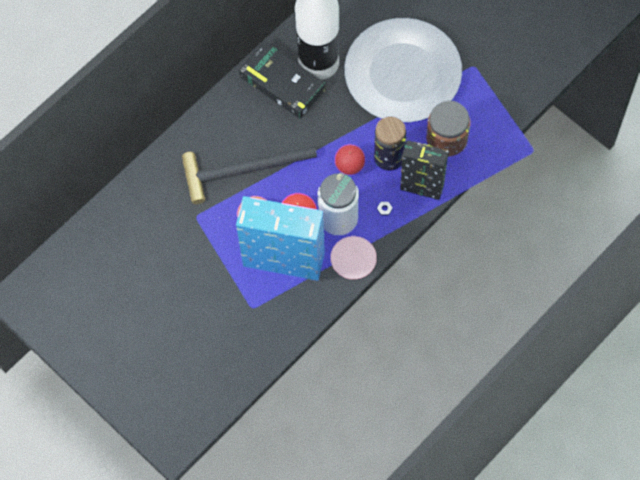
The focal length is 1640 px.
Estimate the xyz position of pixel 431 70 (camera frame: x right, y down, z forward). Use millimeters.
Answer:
(242, -367, 3553)

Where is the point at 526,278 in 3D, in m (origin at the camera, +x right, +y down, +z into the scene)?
(0.531, 0.099, 4.214)

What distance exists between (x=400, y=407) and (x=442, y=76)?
37.32 inches

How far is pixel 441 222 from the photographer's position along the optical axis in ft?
14.03

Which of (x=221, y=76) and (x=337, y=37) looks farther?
(x=221, y=76)

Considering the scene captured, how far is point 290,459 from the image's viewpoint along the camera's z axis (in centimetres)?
404.4

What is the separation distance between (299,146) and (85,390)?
2.259 feet

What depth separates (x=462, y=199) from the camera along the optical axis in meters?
4.30

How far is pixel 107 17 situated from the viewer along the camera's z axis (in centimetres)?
452.4

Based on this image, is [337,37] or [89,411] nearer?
[337,37]

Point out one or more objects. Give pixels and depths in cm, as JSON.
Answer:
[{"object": "box", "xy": [282, 80], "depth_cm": 351.5}]

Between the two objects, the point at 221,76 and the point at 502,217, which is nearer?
the point at 221,76

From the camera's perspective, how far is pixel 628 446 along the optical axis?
4042 millimetres

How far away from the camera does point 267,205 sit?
125.98 inches

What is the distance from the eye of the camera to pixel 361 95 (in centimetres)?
352.1

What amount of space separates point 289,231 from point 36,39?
5.244 ft

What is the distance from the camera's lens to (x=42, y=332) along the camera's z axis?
334.6cm

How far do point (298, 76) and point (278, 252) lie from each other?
449mm
